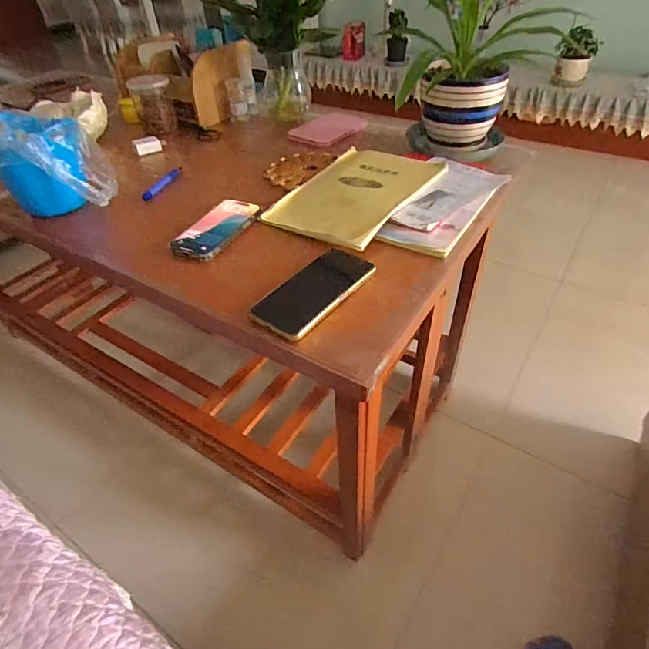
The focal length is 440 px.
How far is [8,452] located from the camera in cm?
131.5

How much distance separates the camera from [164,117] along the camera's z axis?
37.95 inches

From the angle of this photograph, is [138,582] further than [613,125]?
No

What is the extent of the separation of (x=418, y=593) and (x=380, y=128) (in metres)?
1.079

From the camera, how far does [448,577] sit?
1.068m

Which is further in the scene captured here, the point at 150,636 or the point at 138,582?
the point at 138,582

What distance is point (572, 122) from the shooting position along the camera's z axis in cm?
236.4

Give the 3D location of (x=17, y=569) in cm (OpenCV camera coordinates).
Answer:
(-42.9, 34.3, 61.0)

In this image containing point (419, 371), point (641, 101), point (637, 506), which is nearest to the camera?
point (419, 371)

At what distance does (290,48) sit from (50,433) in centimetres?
125.3

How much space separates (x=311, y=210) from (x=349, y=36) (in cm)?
48.7

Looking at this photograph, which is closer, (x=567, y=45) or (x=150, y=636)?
(x=150, y=636)

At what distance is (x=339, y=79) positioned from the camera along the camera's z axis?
0.951 metres

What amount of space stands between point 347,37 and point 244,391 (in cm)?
82.0

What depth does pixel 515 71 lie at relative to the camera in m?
2.420

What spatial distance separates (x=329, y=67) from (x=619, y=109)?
79.97 inches

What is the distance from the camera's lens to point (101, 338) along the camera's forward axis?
4.325ft

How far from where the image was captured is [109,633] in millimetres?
555

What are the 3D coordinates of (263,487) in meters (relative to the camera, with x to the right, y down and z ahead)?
(-0.139, 0.375, 1.005)

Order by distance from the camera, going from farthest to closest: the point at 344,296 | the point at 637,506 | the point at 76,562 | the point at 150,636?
the point at 637,506
the point at 76,562
the point at 150,636
the point at 344,296

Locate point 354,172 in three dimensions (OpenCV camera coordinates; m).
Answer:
(0.049, -0.253, 0.726)

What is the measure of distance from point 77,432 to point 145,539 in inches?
15.92

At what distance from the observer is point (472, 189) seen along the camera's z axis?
0.675 m
